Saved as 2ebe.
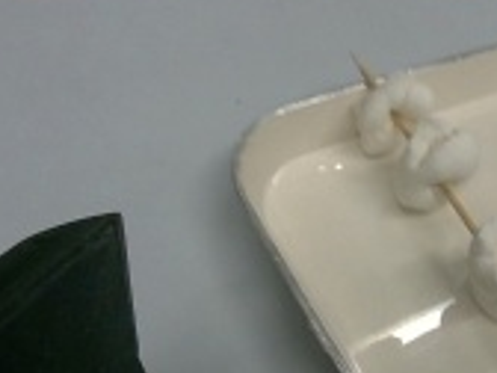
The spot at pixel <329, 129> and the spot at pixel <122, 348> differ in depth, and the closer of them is the spot at pixel <122, 348>.
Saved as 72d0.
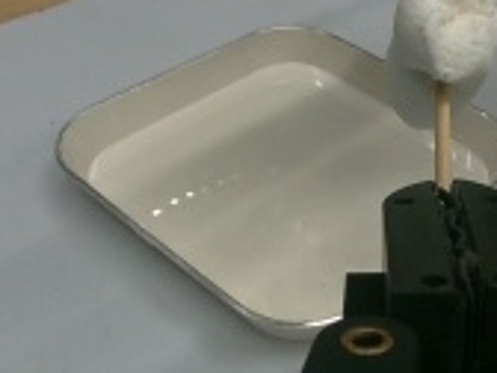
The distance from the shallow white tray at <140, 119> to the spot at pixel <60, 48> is 8.6 cm.
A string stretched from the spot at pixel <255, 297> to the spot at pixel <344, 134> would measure 10.2 cm.
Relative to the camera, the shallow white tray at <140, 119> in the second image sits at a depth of 30.4 cm.
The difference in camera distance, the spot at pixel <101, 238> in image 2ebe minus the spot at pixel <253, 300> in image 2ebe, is -9.6 cm.
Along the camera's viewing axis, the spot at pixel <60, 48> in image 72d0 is 36.2 cm out.
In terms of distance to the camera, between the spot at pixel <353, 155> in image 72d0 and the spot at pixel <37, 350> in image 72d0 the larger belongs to the spot at pixel <353, 155> in image 72d0.
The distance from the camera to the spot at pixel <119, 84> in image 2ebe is 24.2 cm.
